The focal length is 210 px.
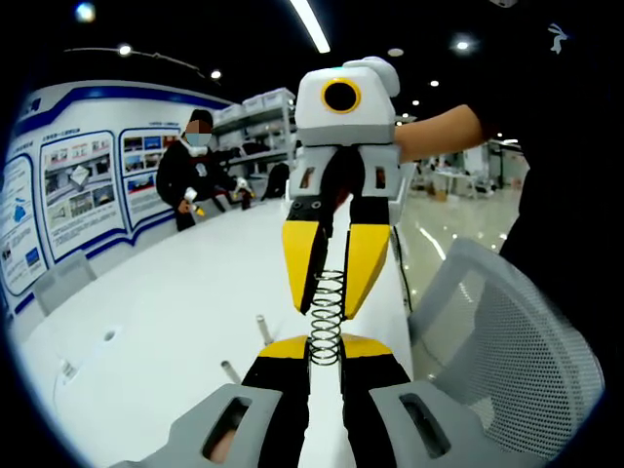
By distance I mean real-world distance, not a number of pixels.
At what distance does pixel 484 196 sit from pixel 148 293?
6.306 meters

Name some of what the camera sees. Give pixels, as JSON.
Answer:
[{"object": "grey mesh chair", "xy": [506, 331]}, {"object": "silver coiled-wire spring", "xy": [327, 312]}]

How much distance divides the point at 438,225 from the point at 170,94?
4.532m

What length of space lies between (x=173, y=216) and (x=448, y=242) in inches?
142.38

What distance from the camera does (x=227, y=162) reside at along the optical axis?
7.286 ft

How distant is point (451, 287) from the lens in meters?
0.250

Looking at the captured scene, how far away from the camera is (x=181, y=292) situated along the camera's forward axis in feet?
1.455

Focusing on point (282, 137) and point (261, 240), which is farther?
point (282, 137)

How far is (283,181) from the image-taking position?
223.5 centimetres

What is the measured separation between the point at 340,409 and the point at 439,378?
0.470ft

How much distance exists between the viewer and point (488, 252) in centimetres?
19.6

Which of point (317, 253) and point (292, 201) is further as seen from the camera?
point (292, 201)

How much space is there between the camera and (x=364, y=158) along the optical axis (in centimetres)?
14.3

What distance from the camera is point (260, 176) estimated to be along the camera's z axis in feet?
8.471

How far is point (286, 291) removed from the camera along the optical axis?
1.439ft

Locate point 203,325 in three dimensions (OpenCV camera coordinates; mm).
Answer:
(-225, 169, 334)

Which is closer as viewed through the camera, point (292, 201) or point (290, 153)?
point (292, 201)

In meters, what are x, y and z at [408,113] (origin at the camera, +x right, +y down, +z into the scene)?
(2.603, -3.624, 4.762)
